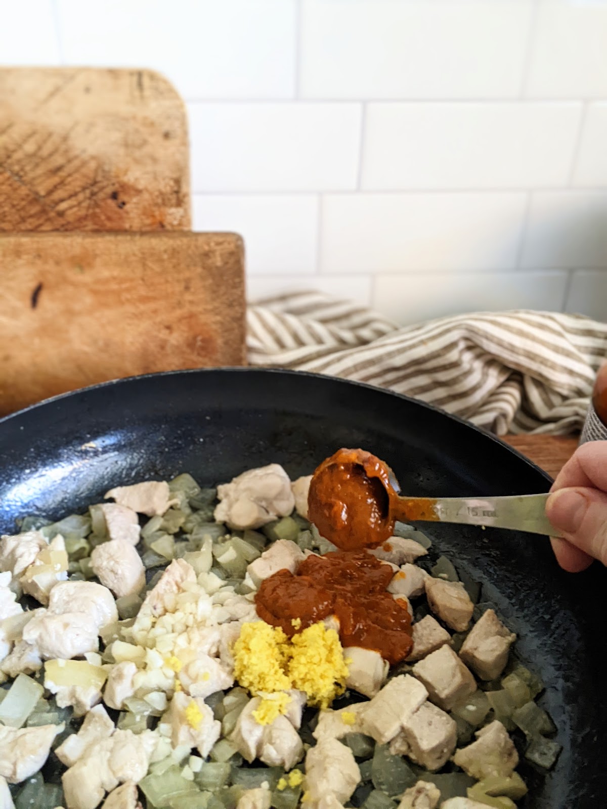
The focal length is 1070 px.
Query: how far behind point (484, 660), depth-wise, is the cooked chicken piece located at (255, 497), in inches?
Result: 2.4 in.
Query: does the camera sit more than 26 in from point (220, 460)
Yes or no?
Result: No.
Query: What's the as-the-crow-flies distance from the cooked chicken piece located at (255, 497) to point (484, 660), in inches?
Result: 4.8 in.
Query: point (423, 682) further than 40 in from cam
Yes or no?
Result: No.
Query: Determine the distance from point (423, 682) to point (31, 313). In inches, please.
Result: 10.0 in.
